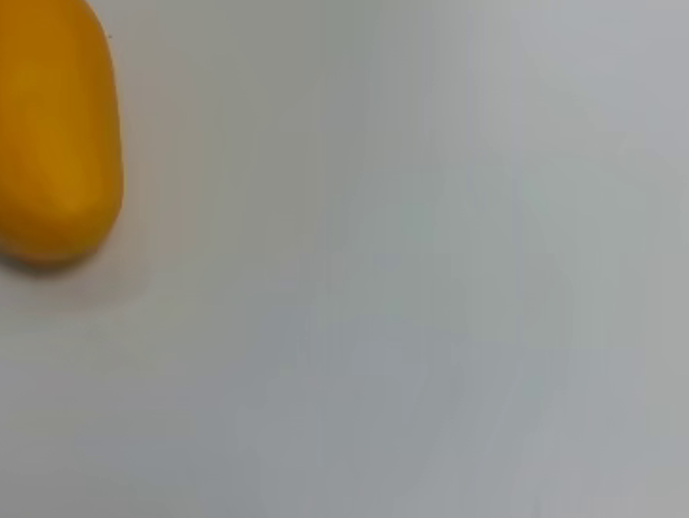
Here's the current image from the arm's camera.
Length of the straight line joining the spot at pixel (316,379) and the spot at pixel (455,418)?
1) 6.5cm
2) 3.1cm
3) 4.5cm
3) 4.5cm

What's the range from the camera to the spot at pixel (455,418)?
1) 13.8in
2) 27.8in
1) 13.8in

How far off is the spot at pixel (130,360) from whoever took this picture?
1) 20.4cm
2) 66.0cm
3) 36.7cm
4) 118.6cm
3) 36.7cm

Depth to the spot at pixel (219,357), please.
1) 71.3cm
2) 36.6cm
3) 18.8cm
2) 36.6cm

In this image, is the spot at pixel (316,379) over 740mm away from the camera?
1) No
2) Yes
1) No

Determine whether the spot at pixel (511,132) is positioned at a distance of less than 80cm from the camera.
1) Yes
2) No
1) Yes

